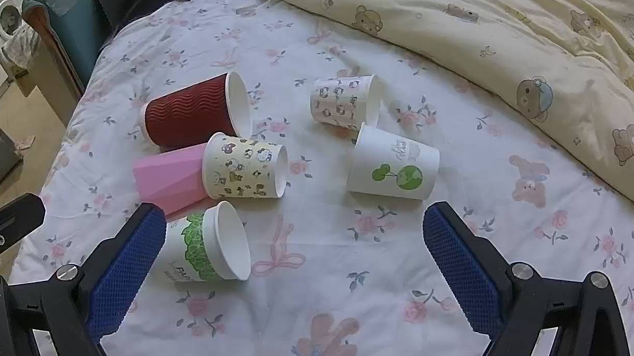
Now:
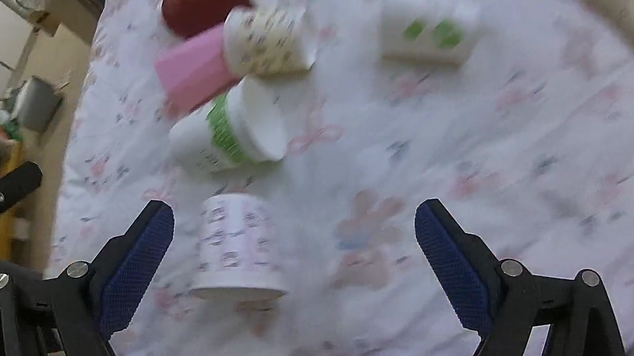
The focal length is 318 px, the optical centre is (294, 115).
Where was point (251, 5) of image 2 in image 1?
[232, 132]
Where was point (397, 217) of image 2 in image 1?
[353, 335]
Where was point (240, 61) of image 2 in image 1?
[215, 183]
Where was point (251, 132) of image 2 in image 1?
[223, 253]
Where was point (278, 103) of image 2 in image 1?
[246, 227]
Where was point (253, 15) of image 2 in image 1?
[233, 142]
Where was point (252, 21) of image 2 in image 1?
[232, 148]
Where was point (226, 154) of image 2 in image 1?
[195, 269]
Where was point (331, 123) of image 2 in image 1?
[294, 250]
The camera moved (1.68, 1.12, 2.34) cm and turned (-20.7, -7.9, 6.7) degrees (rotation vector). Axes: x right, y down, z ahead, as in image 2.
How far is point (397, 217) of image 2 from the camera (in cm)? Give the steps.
In image 1: (353, 335)
Lens distortion: too large to triangulate
Estimated depth ≈ 22.0 cm
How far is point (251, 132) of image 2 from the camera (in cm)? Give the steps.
In image 1: (223, 253)
Lens distortion: too large to triangulate
Estimated depth ≈ 22.4 cm
